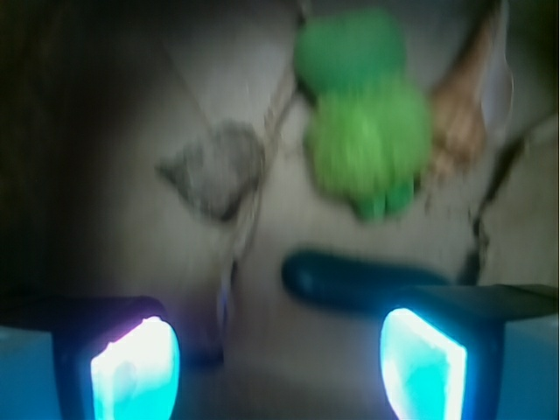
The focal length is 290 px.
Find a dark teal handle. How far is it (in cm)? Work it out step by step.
Location: (359, 275)
Edges: (358, 312), (366, 261)
Apparent span = √((366 − 358)² + (312 − 261)²) = 52 px
True span ≈ 2.0 cm
Distance = focal length × true span ÷ apparent span = 290 × 2.0 ÷ 52 = 11.2 cm
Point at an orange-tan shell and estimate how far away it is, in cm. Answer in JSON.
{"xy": [463, 105], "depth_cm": 9.4}
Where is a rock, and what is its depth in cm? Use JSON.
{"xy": [215, 169], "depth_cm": 9.1}
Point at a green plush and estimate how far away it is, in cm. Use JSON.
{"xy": [364, 131], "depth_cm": 8.8}
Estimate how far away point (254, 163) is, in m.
0.094
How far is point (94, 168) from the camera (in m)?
0.117
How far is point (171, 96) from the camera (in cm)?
11.2
